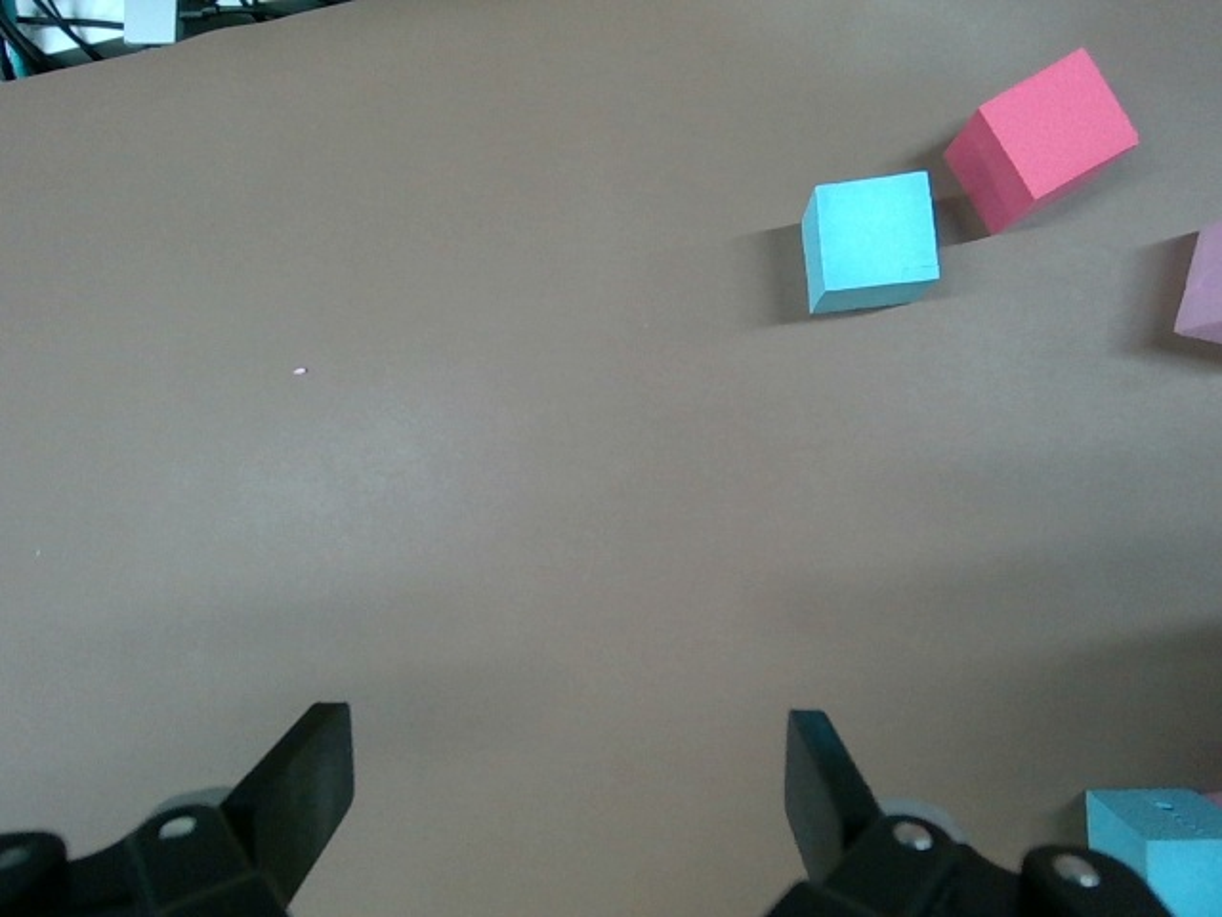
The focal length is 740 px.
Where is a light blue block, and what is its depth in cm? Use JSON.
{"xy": [1165, 831], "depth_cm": 39.1}
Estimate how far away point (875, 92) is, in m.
0.458
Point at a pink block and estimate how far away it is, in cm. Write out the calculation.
Location: (1037, 142)
Opposite edges: (1007, 89), (1068, 191)
Apparent span = √((1068 - 1007)² + (191 - 89)²) = 119 px
Physical span ≈ 6.3 cm
Depth = focal length × physical span / apparent span = 740 × 6.3 / 119 = 39.2 cm
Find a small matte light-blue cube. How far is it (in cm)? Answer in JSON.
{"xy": [867, 228], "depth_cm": 40.1}
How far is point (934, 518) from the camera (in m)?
0.453
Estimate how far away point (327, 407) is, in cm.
49.8
